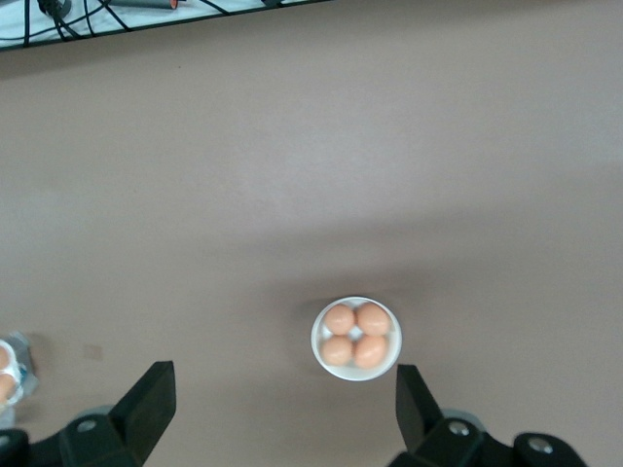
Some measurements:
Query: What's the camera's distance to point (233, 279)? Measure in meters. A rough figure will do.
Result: About 0.56 m.
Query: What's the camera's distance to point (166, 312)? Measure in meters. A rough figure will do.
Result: About 0.57 m.
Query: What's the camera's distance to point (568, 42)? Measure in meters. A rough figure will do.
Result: About 0.51 m.
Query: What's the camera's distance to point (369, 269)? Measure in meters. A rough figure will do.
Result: About 0.55 m.
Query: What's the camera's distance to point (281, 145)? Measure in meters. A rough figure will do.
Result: About 0.54 m.
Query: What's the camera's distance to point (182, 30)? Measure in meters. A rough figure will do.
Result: About 0.53 m.
